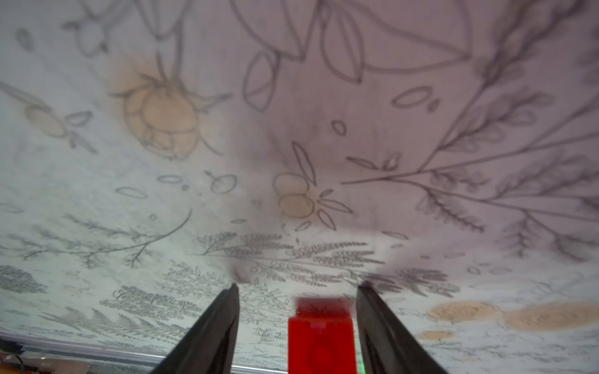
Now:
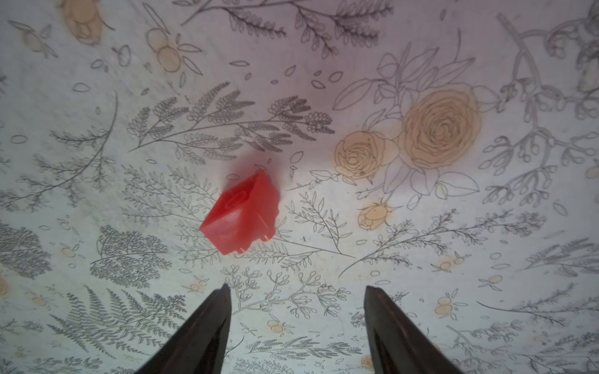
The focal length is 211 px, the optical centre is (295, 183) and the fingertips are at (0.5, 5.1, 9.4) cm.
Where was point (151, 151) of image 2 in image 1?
[219, 260]
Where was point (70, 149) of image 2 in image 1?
[96, 233]
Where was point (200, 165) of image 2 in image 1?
[277, 281]
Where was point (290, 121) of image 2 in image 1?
[413, 282]
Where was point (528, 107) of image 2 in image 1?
out of view
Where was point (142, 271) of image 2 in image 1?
[164, 313]
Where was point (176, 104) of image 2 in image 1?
[278, 240]
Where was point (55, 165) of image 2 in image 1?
[67, 239]
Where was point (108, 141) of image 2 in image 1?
[158, 241]
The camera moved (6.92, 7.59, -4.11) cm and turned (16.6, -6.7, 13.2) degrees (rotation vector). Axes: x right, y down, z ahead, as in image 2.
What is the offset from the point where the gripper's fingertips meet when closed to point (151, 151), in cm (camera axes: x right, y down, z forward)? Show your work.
In image 1: (219, 260)
Lens distortion: small
Without the rotation = (219, 260) rotated by (-16.6, 6.7, -13.2) degrees = (265, 351)
Parallax in y = 351 - 151 = 200 px
Pixels from centre = 351 - 183 = 168 px
Depth = (focal length * move down - pixels from centre * move ahead) / parallax = (211 * 7.59 - 168 * (-4.11)) / 200 = (1601.49 - (-690.48)) / 200 = 2291.97 / 200 = 11.5 cm
Right of the camera = (x - centre x) * depth / focal length = (151 - 295) * 11.5 / 211 = -7.8 cm
Down from the camera = (y - centre y) * depth / focal length = (151 - 183) * 11.5 / 211 = -1.7 cm
Offset = (right, down, depth) - fingertips = (-7.8, -1.7, 11.5) - (0.5, 5.1, 9.4) = (-8.3, -6.8, 2.1) cm
Would closing now pinch that exact spot? no
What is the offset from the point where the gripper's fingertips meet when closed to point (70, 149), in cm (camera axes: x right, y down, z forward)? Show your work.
In image 1: (96, 233)
Lens distortion: small
Without the rotation = (96, 233) rotated by (-16.6, 6.7, -13.2) degrees = (137, 341)
Parallax in y = 341 - 149 = 192 px
Pixels from centre = 341 - 183 = 158 px
Depth = (focal length * move down - pixels from centre * move ahead) / parallax = (211 * 7.59 - 158 * (-4.11)) / 192 = (1601.49 - (-649.38)) / 192 = 2250.87 / 192 = 11.7 cm
Right of the camera = (x - centre x) * depth / focal length = (70 - 295) * 11.7 / 211 = -12.5 cm
Down from the camera = (y - centre y) * depth / focal length = (149 - 183) * 11.7 / 211 = -1.9 cm
Offset = (right, down, depth) - fingertips = (-12.5, -1.9, 11.7) - (0.5, 5.1, 9.4) = (-13.0, -7.0, 2.3) cm
Would closing now pinch that exact spot? no
